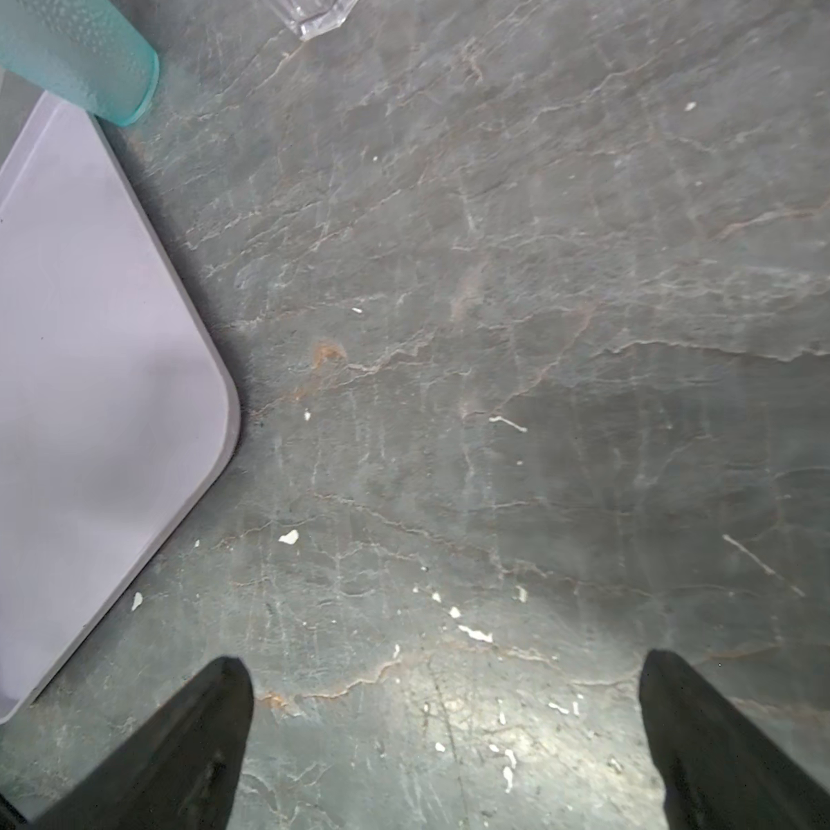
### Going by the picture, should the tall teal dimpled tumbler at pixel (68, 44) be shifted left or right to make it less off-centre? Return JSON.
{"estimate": "right"}

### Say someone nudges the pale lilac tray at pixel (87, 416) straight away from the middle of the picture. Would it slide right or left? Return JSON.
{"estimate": "left"}

